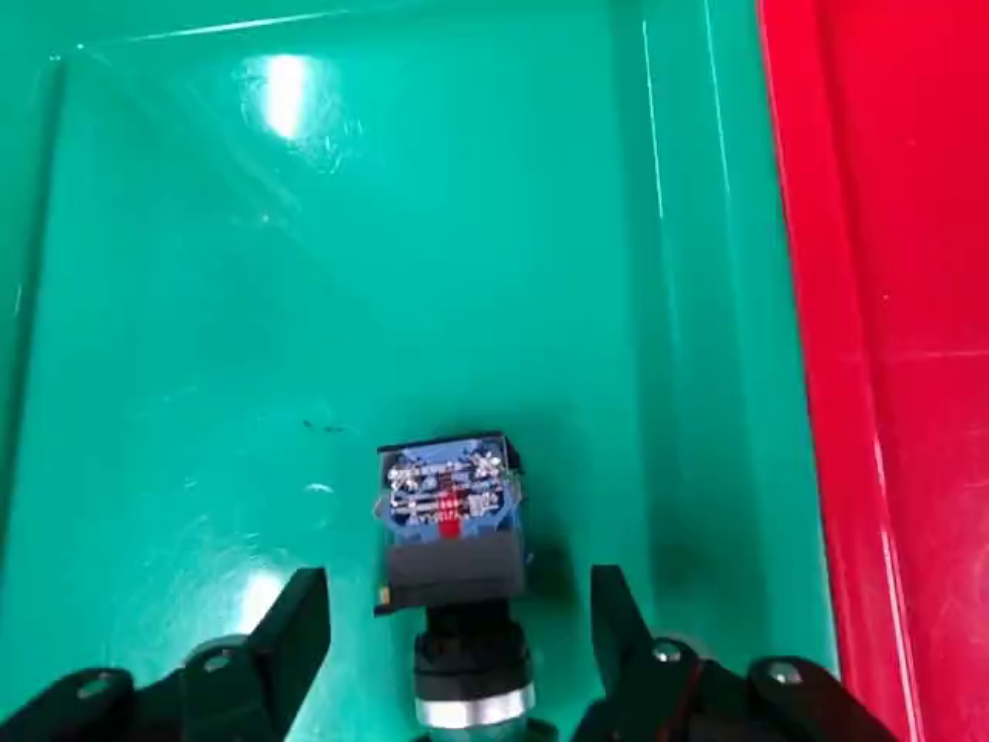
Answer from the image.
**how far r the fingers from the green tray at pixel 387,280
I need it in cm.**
9.5

